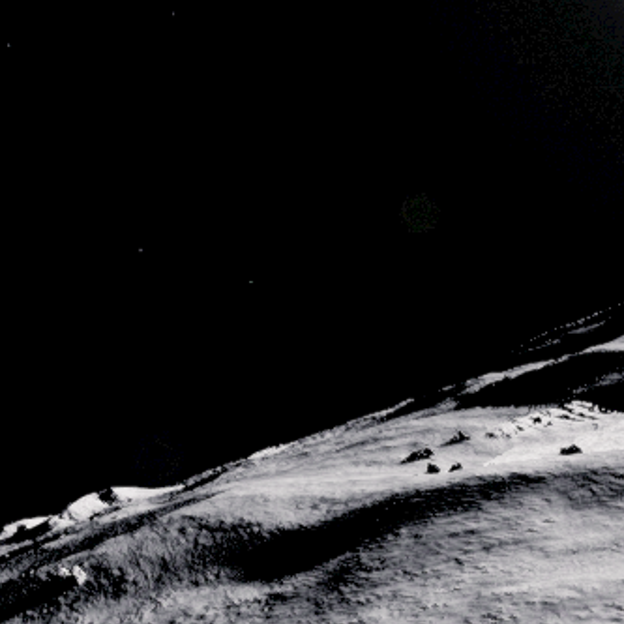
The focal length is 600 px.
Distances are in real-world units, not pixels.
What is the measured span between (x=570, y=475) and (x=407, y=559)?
26.0m

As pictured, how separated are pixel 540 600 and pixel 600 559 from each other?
10.7 meters

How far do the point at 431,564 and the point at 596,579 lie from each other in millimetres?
19135

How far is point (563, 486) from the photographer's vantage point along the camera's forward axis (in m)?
71.7

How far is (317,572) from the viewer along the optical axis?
74048 mm

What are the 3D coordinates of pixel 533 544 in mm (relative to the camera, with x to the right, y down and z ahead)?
(20482, 22006, 55227)

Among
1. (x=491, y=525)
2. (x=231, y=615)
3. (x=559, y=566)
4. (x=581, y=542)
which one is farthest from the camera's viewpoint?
(x=231, y=615)

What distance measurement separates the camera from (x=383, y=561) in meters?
65.3

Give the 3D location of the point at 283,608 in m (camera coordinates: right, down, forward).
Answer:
(-3.02, 32.61, 64.22)

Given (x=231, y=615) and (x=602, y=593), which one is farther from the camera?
(x=231, y=615)

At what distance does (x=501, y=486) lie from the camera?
7774 cm

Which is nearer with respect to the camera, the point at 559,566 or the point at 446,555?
the point at 559,566

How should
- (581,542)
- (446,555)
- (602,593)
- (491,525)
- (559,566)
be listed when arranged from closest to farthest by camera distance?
(602,593)
(559,566)
(581,542)
(446,555)
(491,525)

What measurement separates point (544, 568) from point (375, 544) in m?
29.9

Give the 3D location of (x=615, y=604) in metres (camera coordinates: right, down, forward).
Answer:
(18.05, 17.69, 35.42)

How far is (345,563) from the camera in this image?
72.1 meters

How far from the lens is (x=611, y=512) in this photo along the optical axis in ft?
195

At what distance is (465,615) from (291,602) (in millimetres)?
30246

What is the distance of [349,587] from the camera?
60936 mm

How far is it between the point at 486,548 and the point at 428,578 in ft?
24.0

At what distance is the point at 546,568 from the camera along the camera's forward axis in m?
47.4

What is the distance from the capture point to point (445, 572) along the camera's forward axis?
177 ft

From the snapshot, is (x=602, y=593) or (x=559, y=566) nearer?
(x=602, y=593)
